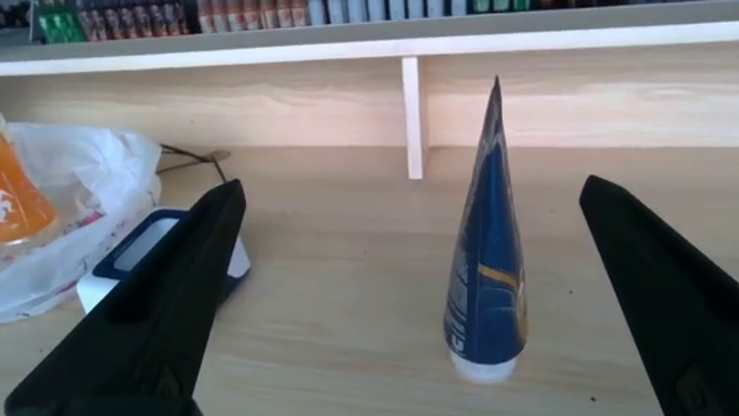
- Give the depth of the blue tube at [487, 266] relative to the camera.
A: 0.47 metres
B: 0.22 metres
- B
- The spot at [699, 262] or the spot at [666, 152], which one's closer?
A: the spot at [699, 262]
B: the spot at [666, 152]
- A
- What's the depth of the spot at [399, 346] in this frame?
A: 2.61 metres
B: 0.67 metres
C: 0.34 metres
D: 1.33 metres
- C
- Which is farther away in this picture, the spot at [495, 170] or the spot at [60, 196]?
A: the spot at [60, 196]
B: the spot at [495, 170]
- A
